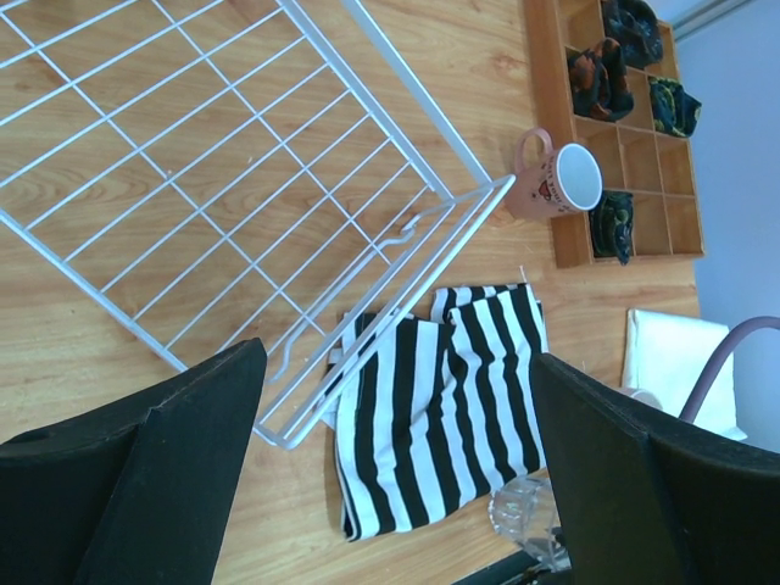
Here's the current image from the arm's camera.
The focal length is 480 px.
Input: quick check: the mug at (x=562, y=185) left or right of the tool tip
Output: Looks like right.
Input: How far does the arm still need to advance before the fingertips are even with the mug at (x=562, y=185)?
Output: That'd be 0.325 m.
